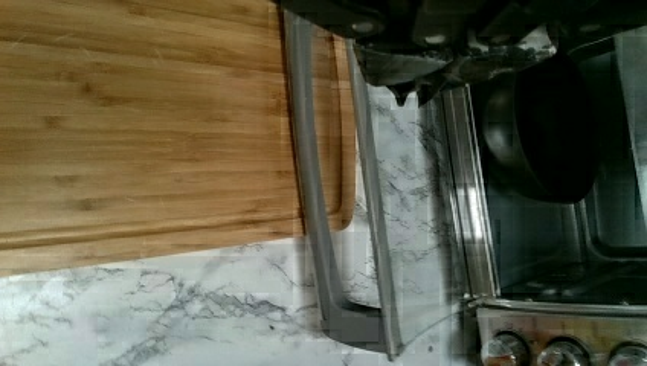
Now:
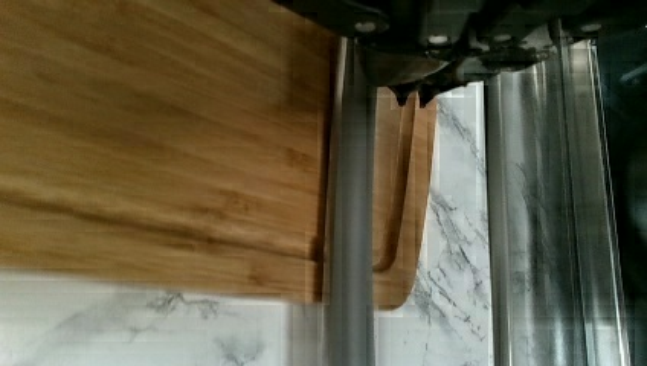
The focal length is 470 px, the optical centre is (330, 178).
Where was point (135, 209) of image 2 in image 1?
[222, 219]
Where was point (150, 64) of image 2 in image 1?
[211, 157]
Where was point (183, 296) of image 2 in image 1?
[247, 244]
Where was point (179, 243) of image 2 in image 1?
[241, 227]
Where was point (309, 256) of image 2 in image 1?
[298, 216]
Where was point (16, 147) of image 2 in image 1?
[176, 210]
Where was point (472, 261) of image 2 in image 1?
[398, 187]
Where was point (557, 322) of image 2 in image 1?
[452, 210]
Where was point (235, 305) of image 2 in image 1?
[270, 243]
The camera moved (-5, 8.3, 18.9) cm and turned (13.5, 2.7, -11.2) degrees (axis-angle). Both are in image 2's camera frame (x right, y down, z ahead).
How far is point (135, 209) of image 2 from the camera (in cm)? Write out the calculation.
Same point in image 1: (222, 219)
Lens distortion: small
Without the rotation = (222, 219) rotated by (-13.5, -2.7, 11.2) degrees = (176, 310)
Disparity in y = 310 - 209 = 101 px
Pixels from centre = 310 - 178 = 132 px
Depth = (focal length × move down - pixels from centre × move ahead) / disparity = (470 × 8.3 - 132 × 18.9) / 101 = (3901 - 2494.8) / 101 = 1406.2 / 101 = 13.9 cm
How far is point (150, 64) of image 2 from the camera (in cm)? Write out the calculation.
Same point in image 1: (211, 157)
Lens distortion: small
Without the rotation = (211, 157) rotated by (-13.5, -2.7, 11.2) degrees = (181, 243)
Disparity in y = 243 - 64 = 179 px
Pixels from centre = 243 - 178 = 65 px
Depth = (focal length × move down - pixels from centre × move ahead) / disparity = (470 × 8.3 - 65 × 18.9) / 179 = (3901 - 1228.5) / 179 = 2672.5 / 179 = 14.9 cm
